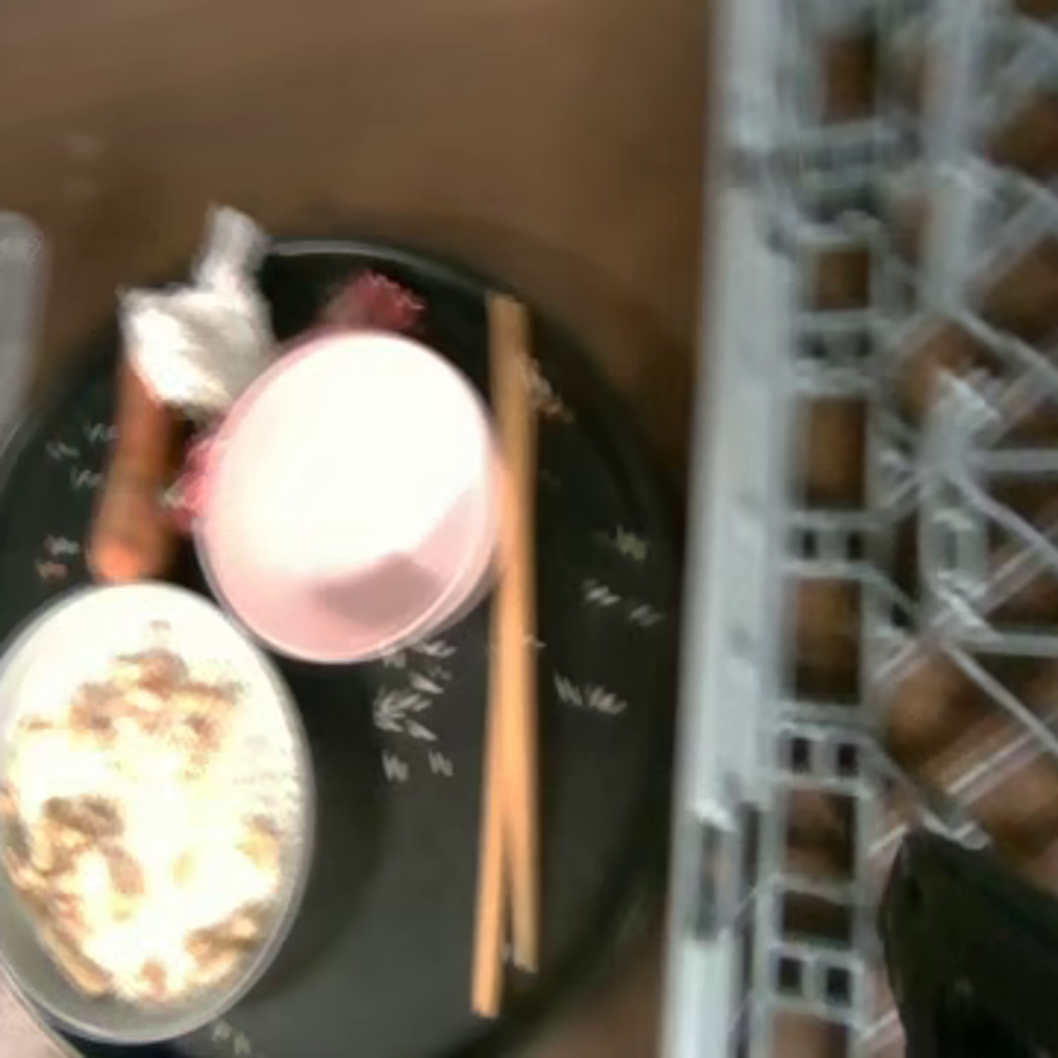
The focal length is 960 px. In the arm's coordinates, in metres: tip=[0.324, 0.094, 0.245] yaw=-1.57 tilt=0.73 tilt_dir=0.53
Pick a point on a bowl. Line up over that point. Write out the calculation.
Bowl: pixel (89, 627)
Where the gripper would land: (673, 777)
Offset right in the image ~ -0.273 m
Offset up in the image ~ 0.050 m
Image right, in the arm's axes = (cos(yaw), sin(yaw)) = (cos(-1.57), sin(-1.57)) = (0.001, -1.000)
Image up, in the arm's axes = (-sin(yaw), cos(yaw)) = (1.000, 0.001)
Move = offset right * image right + offset up * image up = -0.273 * (0.001, -1.000) + 0.050 * (1.000, 0.001) = (0.050, 0.273) m
Goal = tip + move = (0.324, 0.094) + (0.050, 0.273) = (0.374, 0.367) m
Length of the move = sqrt(0.050**2 + 0.273**2) = 0.278 m
Already lined up (within 0.02 m)? 0.278 >= 0.02, so no
